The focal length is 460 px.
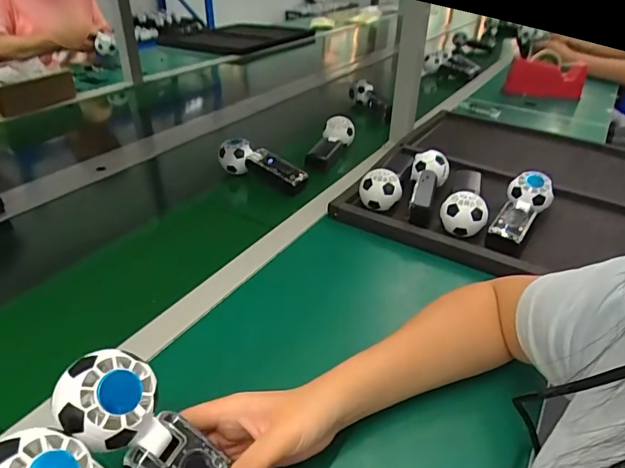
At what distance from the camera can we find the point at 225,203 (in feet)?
2.921

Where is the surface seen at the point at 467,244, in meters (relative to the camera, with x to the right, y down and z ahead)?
(0.216, 0.014, 0.636)

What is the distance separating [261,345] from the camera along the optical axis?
0.534 meters

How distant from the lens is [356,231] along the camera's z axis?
2.216 feet

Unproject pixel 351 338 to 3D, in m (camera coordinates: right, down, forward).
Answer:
(0.049, 0.132, 0.575)

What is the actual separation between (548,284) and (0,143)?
122.8 centimetres

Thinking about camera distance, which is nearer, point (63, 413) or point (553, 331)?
point (63, 413)

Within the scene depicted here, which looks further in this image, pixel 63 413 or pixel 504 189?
pixel 504 189

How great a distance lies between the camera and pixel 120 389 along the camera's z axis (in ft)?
0.969

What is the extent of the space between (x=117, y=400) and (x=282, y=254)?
13.44 inches

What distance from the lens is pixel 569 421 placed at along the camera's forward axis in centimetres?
28.7

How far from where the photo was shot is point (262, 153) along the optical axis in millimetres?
793

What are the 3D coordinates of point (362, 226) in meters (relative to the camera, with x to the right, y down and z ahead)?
(0.074, -0.011, 0.678)

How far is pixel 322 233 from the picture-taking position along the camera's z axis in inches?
26.28

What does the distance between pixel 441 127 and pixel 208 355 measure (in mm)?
797

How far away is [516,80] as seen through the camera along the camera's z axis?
136.4 cm

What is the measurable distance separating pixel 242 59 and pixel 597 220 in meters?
1.406

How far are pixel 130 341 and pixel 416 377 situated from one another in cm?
28.6

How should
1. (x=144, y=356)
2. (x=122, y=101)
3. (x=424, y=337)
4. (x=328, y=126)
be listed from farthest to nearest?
(x=122, y=101)
(x=328, y=126)
(x=144, y=356)
(x=424, y=337)

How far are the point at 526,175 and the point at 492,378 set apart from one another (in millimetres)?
380

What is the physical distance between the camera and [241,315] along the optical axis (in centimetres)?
51.8

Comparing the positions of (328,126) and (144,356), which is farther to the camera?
(328,126)

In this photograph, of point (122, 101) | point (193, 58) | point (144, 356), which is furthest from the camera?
point (193, 58)
